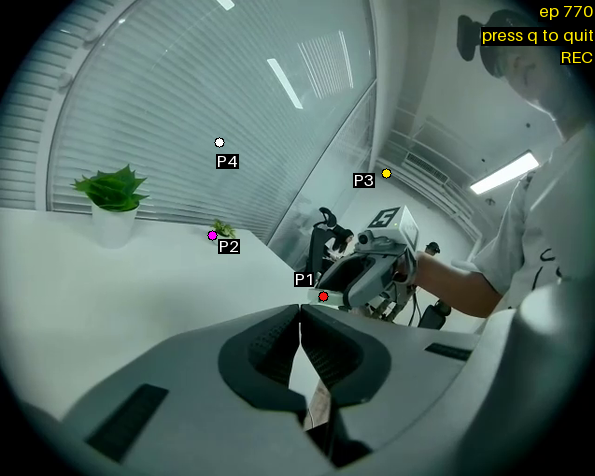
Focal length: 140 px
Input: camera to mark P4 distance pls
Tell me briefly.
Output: The camera is 389 mm from mark P4.
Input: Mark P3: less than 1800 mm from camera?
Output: nope
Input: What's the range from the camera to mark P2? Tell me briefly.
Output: Roughly 444 mm.
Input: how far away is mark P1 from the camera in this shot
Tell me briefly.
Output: 175 mm from the camera.
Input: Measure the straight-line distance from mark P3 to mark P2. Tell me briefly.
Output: Somewhere around 3417 mm.
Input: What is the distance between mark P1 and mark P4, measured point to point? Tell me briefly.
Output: My estimate is 540 mm.
